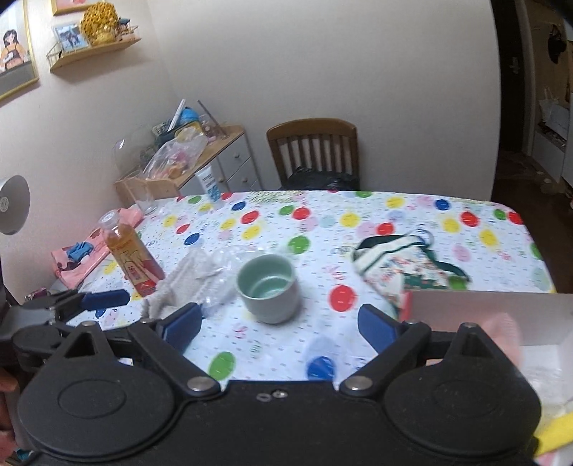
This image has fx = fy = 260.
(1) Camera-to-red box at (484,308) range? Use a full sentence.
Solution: The red box at (484,308) sits 22.8 centimeters from the camera.
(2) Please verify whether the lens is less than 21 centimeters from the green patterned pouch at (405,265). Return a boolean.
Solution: false
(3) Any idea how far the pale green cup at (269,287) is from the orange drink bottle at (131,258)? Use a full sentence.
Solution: The segment joining the pale green cup at (269,287) and the orange drink bottle at (131,258) has a length of 26.9 centimeters.
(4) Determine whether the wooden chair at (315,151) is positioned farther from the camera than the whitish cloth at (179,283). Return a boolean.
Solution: true
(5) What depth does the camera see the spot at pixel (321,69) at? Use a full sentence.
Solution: The z-distance from the camera to the spot at pixel (321,69) is 98.8 centimeters.
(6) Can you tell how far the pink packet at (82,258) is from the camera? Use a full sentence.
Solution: Along the camera's viewing axis, the pink packet at (82,258) is 68.4 centimeters out.
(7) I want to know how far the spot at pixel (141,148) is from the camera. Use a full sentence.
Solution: Measured from the camera, the spot at pixel (141,148) is 98.5 centimeters away.
